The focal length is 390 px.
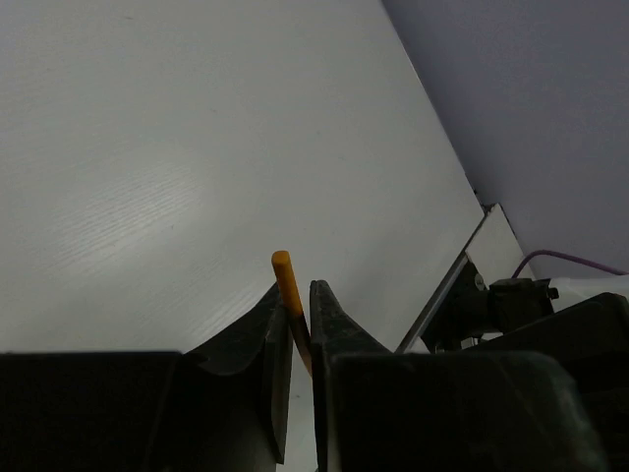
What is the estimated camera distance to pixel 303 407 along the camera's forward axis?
1.242ft

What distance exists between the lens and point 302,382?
0.38m

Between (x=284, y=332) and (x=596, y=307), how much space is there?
13.3 centimetres

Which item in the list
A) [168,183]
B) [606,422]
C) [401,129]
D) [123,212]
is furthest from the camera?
[401,129]

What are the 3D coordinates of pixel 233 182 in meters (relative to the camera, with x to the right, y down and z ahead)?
(-0.083, -0.059, 0.381)

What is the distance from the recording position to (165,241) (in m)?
0.33

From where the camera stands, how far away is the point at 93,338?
0.28 metres

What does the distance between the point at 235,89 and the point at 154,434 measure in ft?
1.37

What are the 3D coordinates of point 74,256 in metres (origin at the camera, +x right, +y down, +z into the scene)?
(-0.177, 0.011, 0.278)

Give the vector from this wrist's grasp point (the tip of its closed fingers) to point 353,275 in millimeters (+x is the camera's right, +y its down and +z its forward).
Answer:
(49, 25, 314)

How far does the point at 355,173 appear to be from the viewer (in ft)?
1.66

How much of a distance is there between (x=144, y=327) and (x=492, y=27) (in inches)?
26.67

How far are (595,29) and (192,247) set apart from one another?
2.102ft

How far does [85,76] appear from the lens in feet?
1.02

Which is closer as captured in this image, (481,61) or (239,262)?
(239,262)

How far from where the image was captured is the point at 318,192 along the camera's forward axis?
456 mm

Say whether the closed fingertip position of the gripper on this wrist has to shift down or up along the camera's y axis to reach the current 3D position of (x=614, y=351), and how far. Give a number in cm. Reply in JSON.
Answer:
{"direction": "down", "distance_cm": 2.5}

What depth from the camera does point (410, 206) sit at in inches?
22.60

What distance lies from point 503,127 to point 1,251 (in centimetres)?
73.1

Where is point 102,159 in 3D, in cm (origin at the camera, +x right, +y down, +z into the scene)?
(-17.2, -6.5, 30.5)

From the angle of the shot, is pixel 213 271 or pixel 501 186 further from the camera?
pixel 501 186

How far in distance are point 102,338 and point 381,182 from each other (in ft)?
1.28

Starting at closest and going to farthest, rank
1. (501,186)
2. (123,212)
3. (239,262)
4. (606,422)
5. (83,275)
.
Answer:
(606,422) < (83,275) < (123,212) < (239,262) < (501,186)

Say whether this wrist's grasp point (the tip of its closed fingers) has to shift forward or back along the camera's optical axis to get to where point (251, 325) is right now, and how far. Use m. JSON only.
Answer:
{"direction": "back", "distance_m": 0.055}

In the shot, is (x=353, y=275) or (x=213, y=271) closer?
(x=213, y=271)

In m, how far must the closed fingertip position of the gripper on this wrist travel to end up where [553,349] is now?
0.11

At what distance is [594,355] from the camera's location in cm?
14.8
